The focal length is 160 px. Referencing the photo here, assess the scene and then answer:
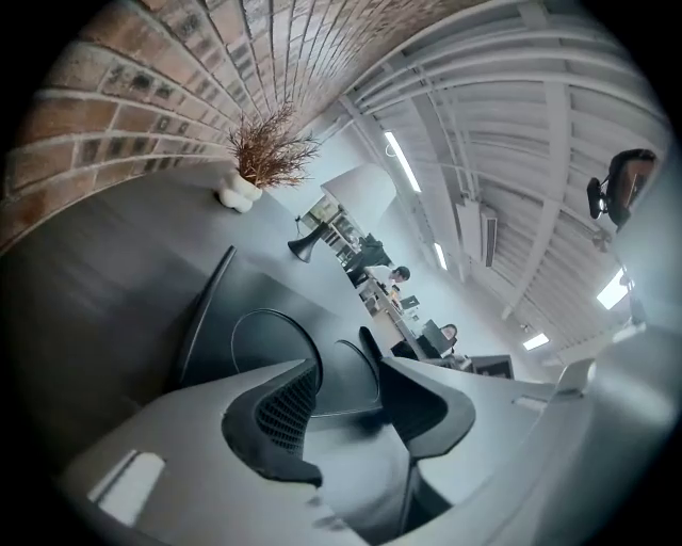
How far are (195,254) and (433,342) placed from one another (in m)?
1.689

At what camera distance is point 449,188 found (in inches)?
85.77

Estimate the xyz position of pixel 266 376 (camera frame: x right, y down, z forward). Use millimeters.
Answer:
(-43, 57, 75)

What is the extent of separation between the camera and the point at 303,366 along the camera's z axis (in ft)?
0.315

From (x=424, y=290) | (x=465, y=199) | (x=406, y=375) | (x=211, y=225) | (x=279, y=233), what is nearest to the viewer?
(x=406, y=375)

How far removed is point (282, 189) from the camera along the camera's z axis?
9.742 feet

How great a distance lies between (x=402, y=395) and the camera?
0.080 meters

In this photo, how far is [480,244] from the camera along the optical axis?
2379 millimetres

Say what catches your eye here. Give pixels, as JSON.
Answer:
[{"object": "tray", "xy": [266, 342]}]

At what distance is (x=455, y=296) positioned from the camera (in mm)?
3803

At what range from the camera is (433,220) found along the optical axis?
11.258 ft

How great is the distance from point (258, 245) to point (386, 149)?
3253 millimetres

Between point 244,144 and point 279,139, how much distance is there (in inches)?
3.04

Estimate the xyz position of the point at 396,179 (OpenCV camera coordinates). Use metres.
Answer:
(1.096, -1.988, 2.999)

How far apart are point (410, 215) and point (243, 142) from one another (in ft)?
13.031

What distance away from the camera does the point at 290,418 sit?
75mm

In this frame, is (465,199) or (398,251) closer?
(465,199)

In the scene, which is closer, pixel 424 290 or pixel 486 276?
pixel 486 276
